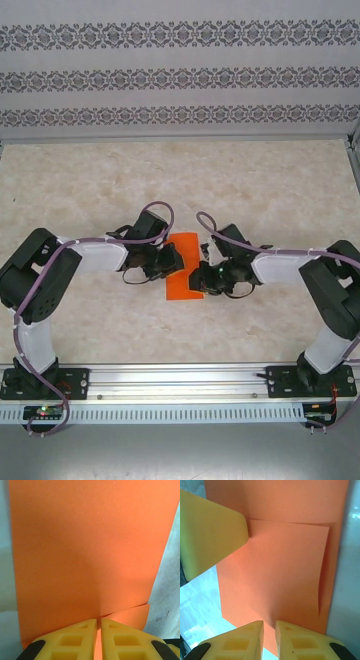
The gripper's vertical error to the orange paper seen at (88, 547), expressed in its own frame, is 5.1 cm up.
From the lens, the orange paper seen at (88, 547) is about 6.9 cm away.
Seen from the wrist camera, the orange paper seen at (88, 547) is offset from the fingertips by 0.5 cm to the left.
